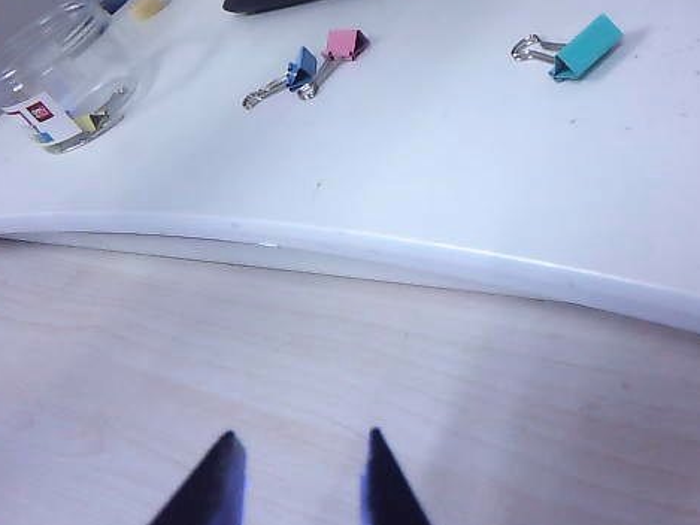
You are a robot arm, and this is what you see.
Operator: How far should the hand move laterally to line up with the teal clip at pixel x=573, y=58?
Robot: 82 millimeters to the right.
Operator: how far in front of the tool tip is the teal clip at pixel x=573, y=58, along the approach
Robot: 182 millimeters forward.
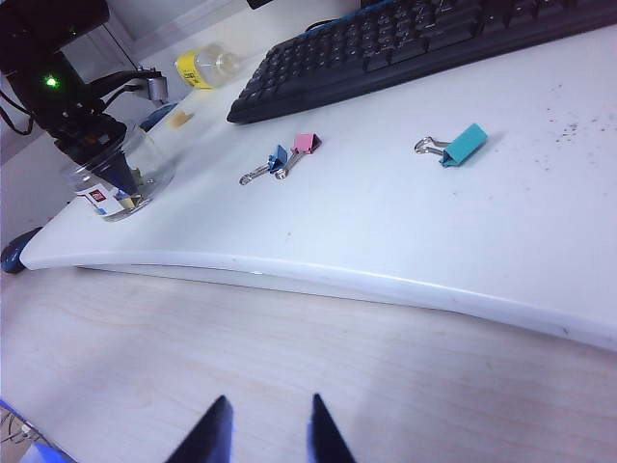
Operator: How far should the hand move laterally to line up with the teal clip at pixel x=455, y=151?
Robot: 87 millimeters to the right.
Operator: how far in front of the tool tip is the teal clip at pixel x=455, y=151, along the approach
Robot: 181 millimeters forward.
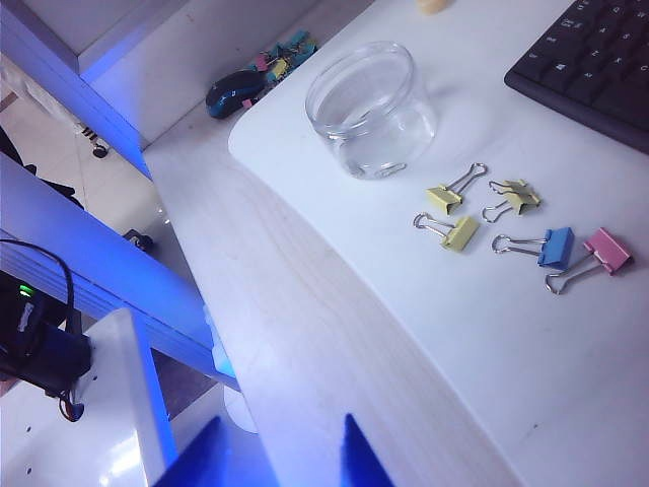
Operator: How far should the hand move laterally to line up with the blue clip at pixel x=558, y=242?
Robot: 149 millimeters to the right.
Operator: how far in front of the tool tip is the blue clip at pixel x=558, y=242, along the approach
Robot: 191 millimeters forward.
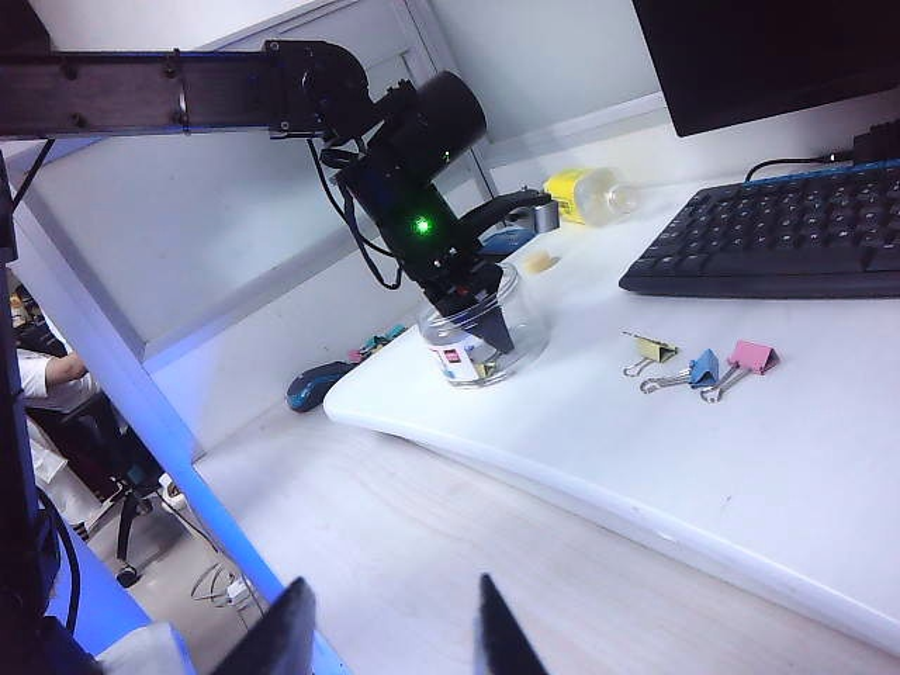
Operator: How far should the hand move laterally to line up with the blue clip at pixel x=705, y=369?
Robot: 156 millimeters to the right.
Operator: how far in front of the tool tip is the blue clip at pixel x=705, y=369, along the approach
Robot: 267 millimeters forward.
